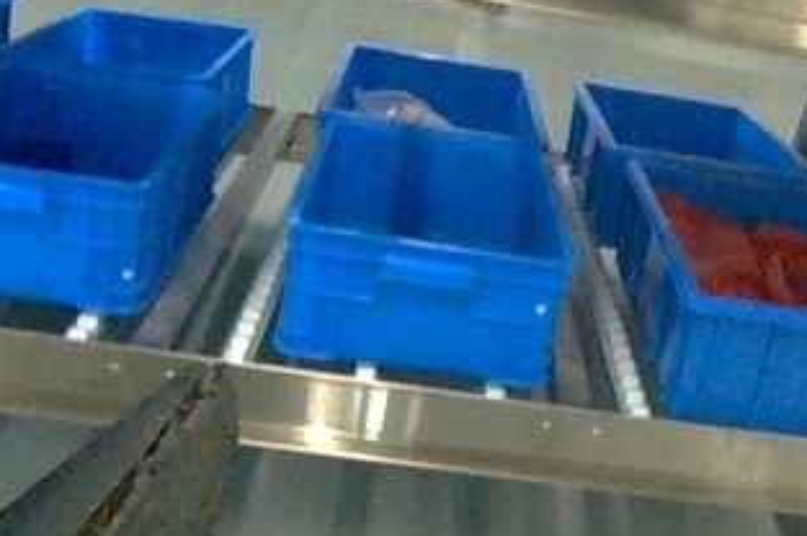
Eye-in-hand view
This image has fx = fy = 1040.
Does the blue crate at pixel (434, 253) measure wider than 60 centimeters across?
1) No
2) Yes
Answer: 1
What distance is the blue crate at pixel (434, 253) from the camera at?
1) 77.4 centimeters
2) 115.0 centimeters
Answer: 2
